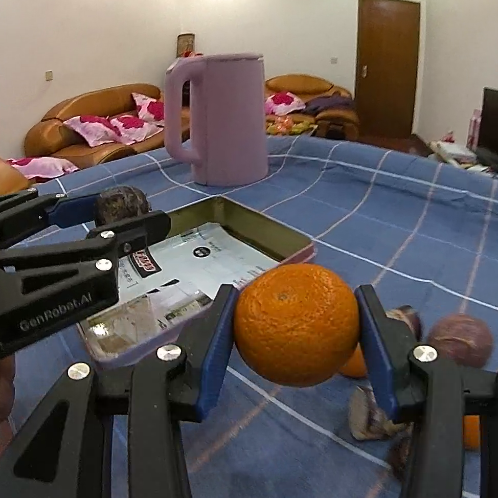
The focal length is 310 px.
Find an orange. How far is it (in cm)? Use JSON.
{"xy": [297, 325], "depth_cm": 9.2}
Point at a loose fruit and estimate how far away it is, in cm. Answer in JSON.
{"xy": [459, 340], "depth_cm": 16.8}
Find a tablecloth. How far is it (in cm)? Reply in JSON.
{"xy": [470, 248], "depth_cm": 34.1}
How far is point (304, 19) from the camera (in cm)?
379.2
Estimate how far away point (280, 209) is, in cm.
42.7
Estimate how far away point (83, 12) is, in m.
2.141
